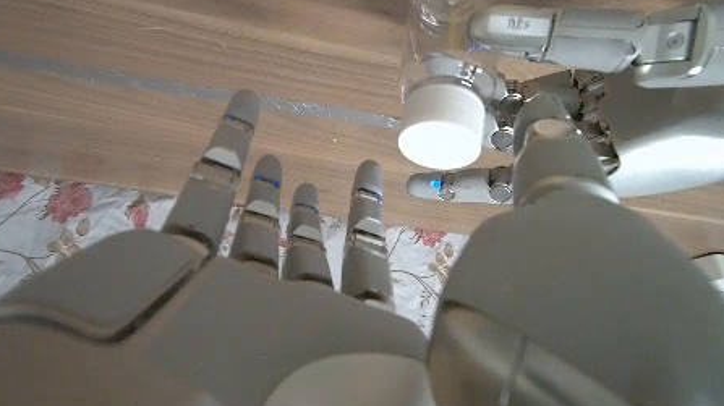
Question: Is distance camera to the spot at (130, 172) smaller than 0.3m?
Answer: nope

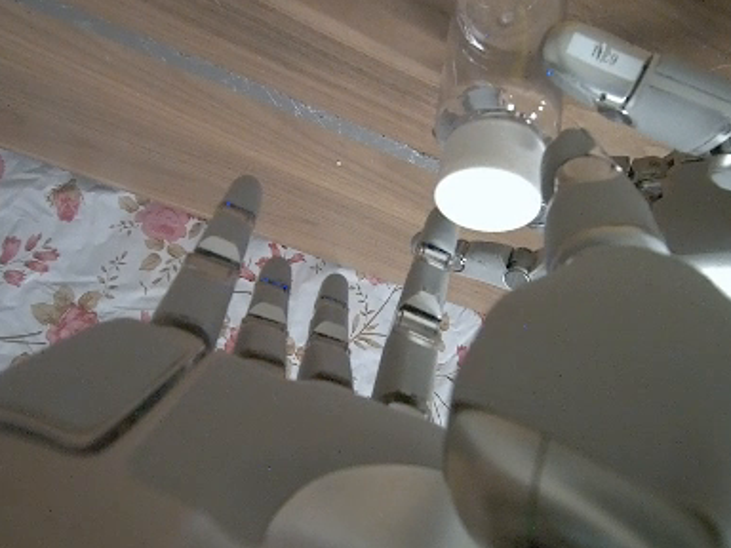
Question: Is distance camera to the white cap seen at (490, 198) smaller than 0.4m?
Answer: yep

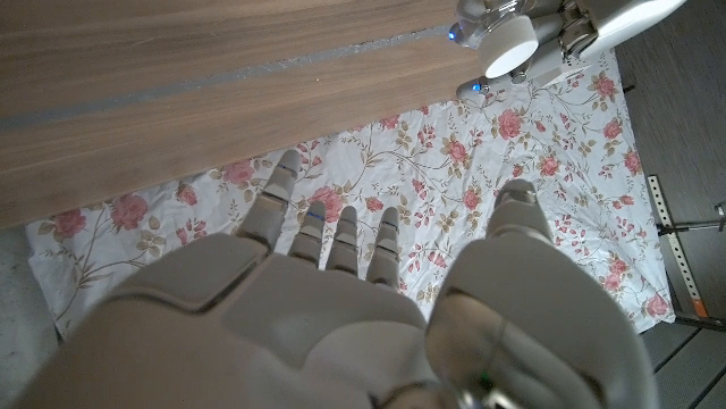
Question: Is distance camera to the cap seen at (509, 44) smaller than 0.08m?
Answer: nope

